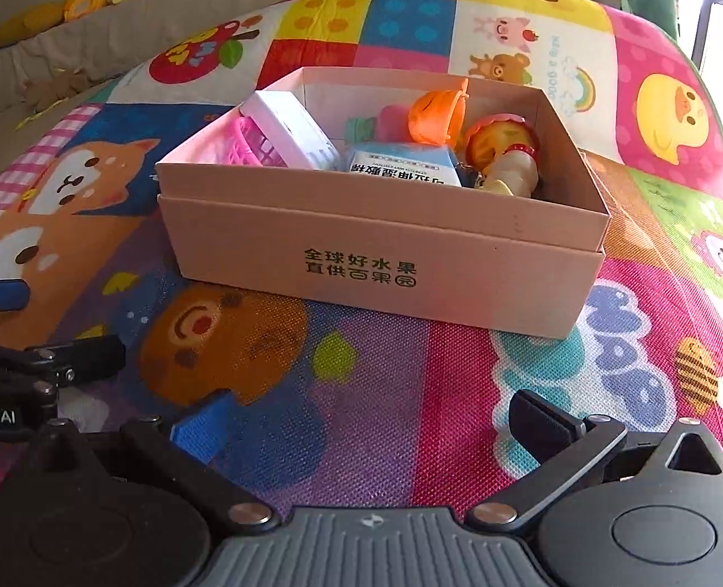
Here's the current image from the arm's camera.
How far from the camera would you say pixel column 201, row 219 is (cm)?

18 cm

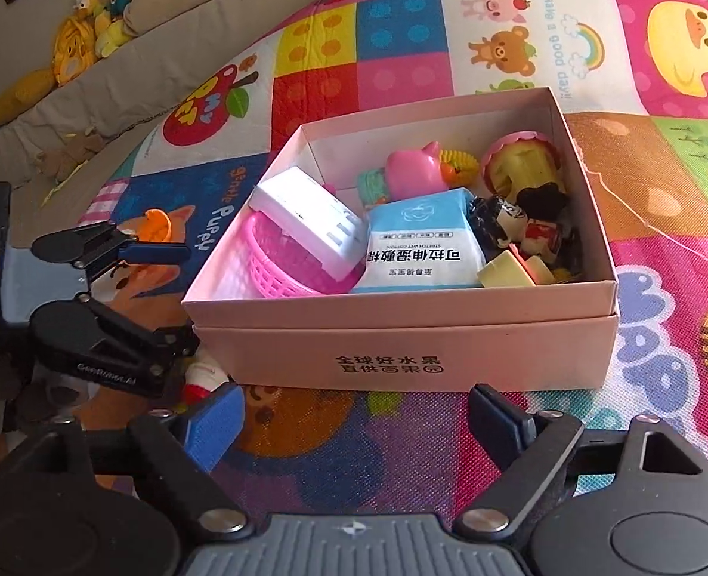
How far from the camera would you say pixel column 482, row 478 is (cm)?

17 cm

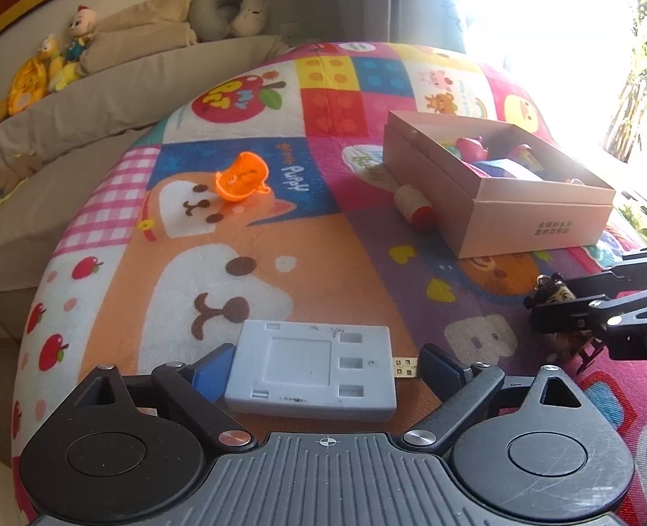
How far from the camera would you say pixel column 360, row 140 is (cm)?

43 cm

